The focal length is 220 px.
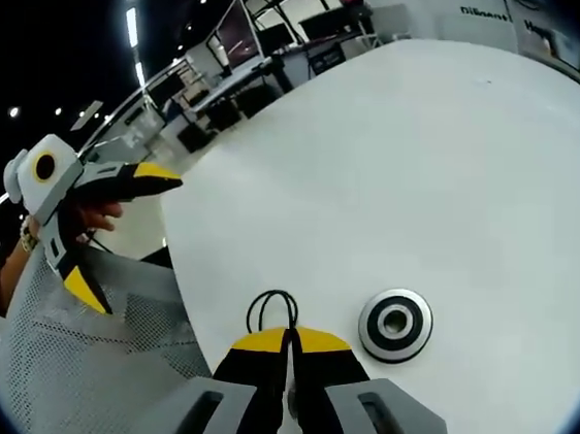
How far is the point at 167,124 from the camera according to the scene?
9.456 feet

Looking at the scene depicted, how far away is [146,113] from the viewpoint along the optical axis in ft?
12.669

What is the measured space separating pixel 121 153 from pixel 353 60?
553.5 cm

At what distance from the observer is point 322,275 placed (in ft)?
0.521

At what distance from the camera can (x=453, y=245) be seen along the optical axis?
123 mm

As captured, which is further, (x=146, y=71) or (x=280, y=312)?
(x=146, y=71)

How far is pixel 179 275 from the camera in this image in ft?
0.772

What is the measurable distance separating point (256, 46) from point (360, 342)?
0.670 meters

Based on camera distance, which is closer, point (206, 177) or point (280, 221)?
point (280, 221)

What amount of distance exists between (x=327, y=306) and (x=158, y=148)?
18.738 feet

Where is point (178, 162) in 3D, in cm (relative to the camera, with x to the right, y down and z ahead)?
(-190.8, -93.8, 329.8)

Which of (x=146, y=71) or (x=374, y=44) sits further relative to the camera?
(x=146, y=71)

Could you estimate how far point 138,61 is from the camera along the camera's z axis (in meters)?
2.823

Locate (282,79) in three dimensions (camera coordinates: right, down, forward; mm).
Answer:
(-27, -470, 641)

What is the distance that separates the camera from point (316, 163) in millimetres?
256

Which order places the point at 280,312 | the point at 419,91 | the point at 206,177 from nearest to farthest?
the point at 280,312 → the point at 419,91 → the point at 206,177

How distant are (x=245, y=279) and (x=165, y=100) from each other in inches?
144.51

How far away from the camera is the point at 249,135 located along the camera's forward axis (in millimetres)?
431

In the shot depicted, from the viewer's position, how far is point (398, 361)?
9.5cm

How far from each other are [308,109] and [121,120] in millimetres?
5569

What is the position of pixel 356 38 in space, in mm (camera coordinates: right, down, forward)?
(658, -1780, 1554)

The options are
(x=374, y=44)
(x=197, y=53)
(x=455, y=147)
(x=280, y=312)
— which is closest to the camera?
(x=280, y=312)

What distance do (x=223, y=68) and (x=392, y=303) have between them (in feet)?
19.214
